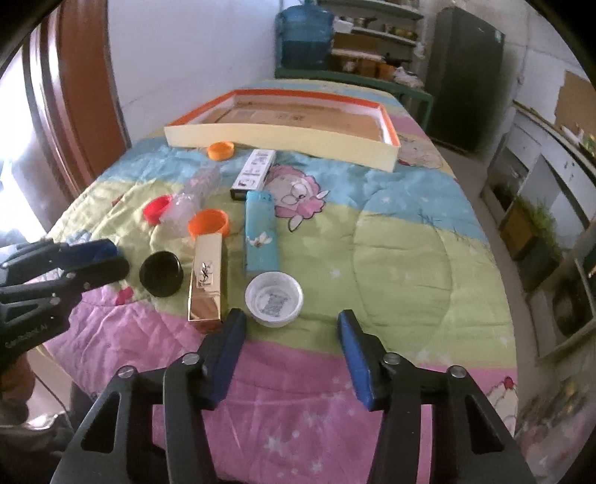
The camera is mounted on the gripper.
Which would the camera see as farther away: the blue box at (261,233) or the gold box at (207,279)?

The blue box.

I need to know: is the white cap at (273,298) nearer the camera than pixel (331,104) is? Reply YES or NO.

YES.

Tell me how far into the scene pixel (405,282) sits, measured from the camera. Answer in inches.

Approximately 5.6 inches.

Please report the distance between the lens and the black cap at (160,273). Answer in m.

Approximately 0.133 meters.

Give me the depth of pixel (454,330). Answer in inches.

Approximately 4.7 inches.

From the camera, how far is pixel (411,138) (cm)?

Approximately 31.5 centimeters.

